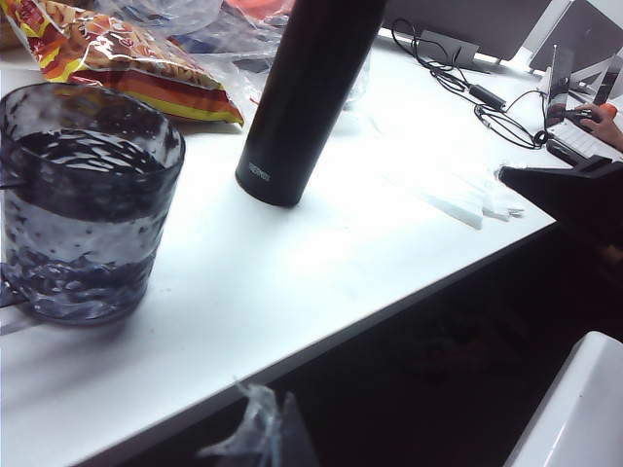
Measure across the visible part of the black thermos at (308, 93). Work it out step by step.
Real span ≈ 6.0 cm
Opposite edges: (269, 76), (341, 108)
Span in the image = √((341 - 269)² + (108 - 76)²) = 79 px
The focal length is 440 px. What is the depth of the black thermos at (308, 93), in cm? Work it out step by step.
Distance from the camera = focal length · real span / span in the image = 440 · 6.0 / 79 = 33.4 cm
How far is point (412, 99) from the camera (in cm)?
83.9
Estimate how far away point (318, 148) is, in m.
0.368
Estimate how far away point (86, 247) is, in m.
0.196
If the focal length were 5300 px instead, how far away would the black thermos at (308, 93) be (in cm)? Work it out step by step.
Distance from the camera = focal length · real span / span in the image = 5300 · 6.0 / 79 = 402.5 cm
